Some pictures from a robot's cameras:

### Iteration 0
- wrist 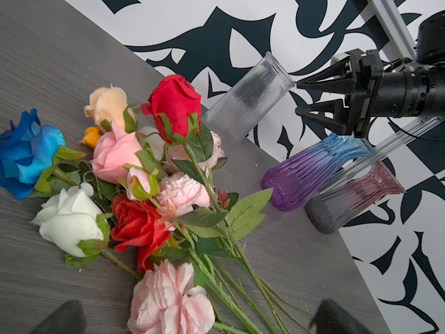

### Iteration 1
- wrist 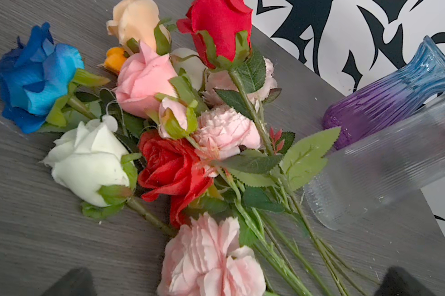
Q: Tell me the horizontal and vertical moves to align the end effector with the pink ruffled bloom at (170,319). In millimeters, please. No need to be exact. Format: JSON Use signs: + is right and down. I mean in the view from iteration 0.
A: {"right_mm": -19, "down_mm": 98}
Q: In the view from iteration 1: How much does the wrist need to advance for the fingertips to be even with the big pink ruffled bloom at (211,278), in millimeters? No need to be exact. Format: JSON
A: {"result_mm": 73}
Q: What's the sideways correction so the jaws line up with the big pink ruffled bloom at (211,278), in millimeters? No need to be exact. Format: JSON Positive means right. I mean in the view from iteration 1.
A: {"right_mm": -13}
